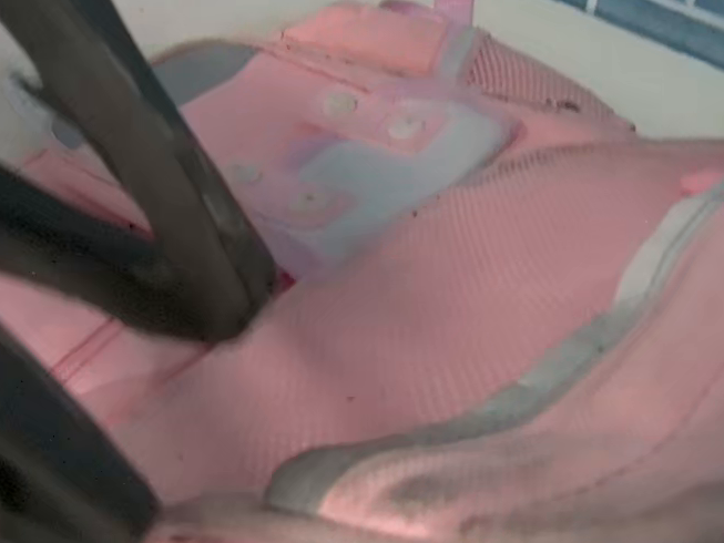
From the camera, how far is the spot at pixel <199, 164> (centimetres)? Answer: 10.8
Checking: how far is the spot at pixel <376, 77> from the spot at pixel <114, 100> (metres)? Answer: 0.241
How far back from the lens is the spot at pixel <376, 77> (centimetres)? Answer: 33.2
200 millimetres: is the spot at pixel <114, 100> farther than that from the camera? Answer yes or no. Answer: no
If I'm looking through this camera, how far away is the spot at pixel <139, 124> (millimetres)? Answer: 103
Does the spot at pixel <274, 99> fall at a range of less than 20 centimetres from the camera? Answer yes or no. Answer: no
